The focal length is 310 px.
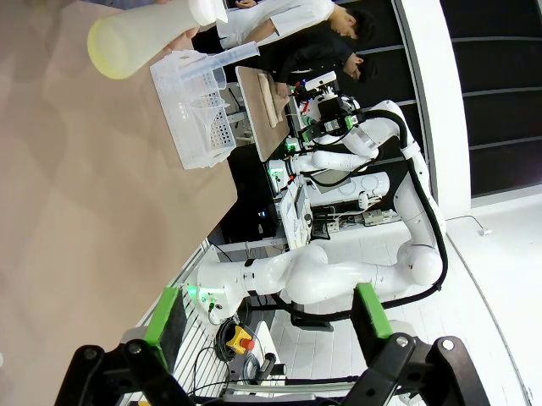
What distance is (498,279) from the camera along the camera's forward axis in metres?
2.922

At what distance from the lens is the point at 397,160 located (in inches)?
186.29

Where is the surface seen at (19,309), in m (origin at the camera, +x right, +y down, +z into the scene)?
(-0.300, 0.122, 0.264)

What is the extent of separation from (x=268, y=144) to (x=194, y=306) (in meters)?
1.361

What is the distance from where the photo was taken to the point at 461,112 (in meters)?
3.978

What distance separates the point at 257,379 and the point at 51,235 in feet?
3.043

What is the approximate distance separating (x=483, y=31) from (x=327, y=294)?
16.456ft

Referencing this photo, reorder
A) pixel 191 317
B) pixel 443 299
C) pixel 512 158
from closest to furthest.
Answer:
pixel 191 317, pixel 443 299, pixel 512 158

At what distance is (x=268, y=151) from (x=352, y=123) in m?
1.377

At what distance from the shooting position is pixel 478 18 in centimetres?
324.8

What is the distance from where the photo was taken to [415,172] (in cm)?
73.4

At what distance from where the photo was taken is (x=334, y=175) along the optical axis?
7.324 ft

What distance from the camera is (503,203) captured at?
13.978ft

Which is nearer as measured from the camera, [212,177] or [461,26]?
[212,177]

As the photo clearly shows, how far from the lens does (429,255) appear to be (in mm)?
712

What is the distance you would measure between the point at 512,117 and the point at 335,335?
14.671 ft

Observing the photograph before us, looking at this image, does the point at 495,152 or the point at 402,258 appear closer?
the point at 402,258

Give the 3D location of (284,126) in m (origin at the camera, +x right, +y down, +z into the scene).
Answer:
(0.128, -0.710, 2.585)

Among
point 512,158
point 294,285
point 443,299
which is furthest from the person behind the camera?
point 512,158

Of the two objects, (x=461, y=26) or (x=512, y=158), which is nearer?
(x=461, y=26)

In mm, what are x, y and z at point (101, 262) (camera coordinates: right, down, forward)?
(-261, 84, 422)

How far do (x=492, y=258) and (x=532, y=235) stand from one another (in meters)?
0.922

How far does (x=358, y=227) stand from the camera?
496.7cm
